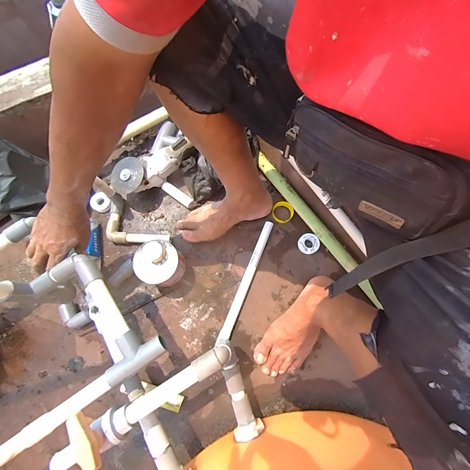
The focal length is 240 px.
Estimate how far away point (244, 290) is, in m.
0.607
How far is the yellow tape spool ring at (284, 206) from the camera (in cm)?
66.7
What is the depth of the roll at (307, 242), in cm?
64.3
